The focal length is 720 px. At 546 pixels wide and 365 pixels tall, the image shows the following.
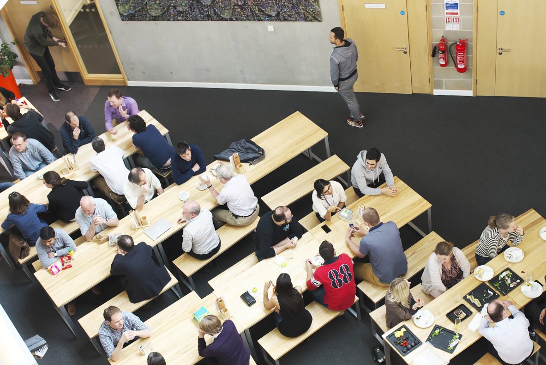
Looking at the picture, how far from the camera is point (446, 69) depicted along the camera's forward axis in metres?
9.82

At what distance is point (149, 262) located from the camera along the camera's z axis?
7256 millimetres

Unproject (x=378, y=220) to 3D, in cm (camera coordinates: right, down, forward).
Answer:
(106, 38, 708)

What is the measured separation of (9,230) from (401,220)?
432 cm

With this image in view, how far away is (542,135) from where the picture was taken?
904 centimetres

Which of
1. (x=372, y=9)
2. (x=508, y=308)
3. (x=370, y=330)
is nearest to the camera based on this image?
(x=508, y=308)

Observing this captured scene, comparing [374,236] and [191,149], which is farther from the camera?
[191,149]

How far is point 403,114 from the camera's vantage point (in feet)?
32.3

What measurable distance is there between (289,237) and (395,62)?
3.49m

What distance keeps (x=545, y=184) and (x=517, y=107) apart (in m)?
1.58

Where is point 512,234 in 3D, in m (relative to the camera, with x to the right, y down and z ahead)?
(2.43, 0.52, 7.05)

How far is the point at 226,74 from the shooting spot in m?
10.9

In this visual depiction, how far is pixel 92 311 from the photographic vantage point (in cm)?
755

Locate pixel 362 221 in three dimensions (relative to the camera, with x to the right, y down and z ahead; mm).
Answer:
(928, 400, 7341)

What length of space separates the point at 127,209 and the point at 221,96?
2.79 m

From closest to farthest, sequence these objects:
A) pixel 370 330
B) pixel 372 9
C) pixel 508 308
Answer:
1. pixel 508 308
2. pixel 370 330
3. pixel 372 9

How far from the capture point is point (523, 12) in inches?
352

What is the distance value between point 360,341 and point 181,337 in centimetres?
181

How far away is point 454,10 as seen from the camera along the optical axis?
9.23 m

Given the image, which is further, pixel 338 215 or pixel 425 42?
pixel 425 42

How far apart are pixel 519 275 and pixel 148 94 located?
656cm

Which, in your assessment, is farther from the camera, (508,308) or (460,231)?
(460,231)

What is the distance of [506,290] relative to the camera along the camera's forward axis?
669cm
